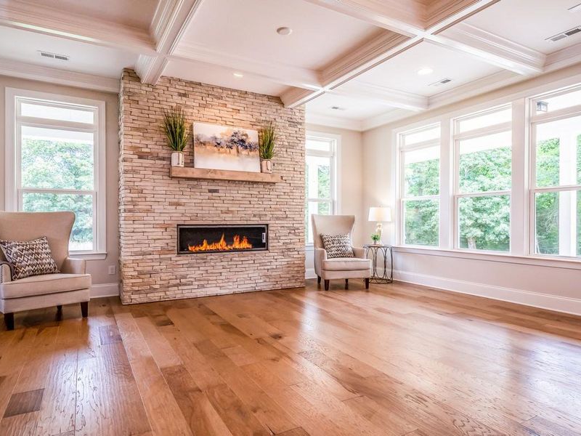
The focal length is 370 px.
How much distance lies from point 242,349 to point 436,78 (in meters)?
4.13

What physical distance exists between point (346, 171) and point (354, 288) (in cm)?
239

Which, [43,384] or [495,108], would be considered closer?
[43,384]

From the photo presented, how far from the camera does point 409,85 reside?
5134mm

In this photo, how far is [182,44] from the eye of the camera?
3.84 meters

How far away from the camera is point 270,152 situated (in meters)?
5.32

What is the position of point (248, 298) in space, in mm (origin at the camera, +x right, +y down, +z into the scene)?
(-540, 1034, 4801)

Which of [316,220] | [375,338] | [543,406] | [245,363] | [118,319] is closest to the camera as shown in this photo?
[543,406]

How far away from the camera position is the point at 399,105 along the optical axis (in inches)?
216

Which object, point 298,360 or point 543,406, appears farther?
point 298,360

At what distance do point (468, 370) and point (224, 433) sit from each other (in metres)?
1.67

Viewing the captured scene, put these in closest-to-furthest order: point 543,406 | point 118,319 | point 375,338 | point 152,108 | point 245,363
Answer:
point 543,406 < point 245,363 < point 375,338 < point 118,319 < point 152,108

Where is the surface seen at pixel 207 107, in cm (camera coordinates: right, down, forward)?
(-112, -149, 502)

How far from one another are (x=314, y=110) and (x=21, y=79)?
13.3 feet

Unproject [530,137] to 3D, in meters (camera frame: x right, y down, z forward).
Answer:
(2.91, -0.97, 4.57)

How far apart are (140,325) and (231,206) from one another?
6.94 ft

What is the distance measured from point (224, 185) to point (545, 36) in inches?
156

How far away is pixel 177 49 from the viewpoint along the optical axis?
384 cm

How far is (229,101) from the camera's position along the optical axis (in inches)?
204

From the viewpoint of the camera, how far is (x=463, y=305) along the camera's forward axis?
174 inches

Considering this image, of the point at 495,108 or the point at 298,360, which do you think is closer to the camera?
the point at 298,360

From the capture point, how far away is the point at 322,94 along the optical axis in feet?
17.1

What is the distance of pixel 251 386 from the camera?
2.21 metres
